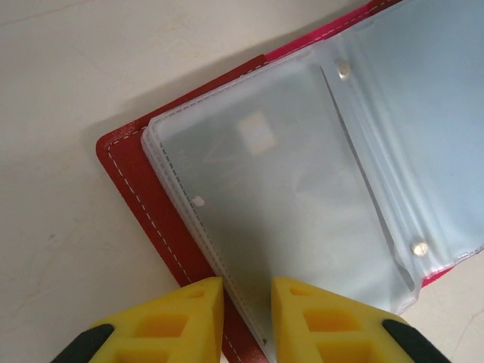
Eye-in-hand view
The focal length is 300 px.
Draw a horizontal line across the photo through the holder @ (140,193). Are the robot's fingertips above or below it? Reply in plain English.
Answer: The robot's fingertips appear below the holder @ (140,193) in the photo.
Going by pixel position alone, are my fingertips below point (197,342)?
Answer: No.
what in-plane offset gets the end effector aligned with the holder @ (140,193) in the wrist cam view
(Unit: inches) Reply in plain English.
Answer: You point straight at the holder @ (140,193) after moving 1.3 inches to the left and 1.2 inches up.
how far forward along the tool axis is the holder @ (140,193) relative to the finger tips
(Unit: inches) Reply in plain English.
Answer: In the gripper's forward direction, the gap from the tips to the holder @ (140,193) measures 0.4 inches.
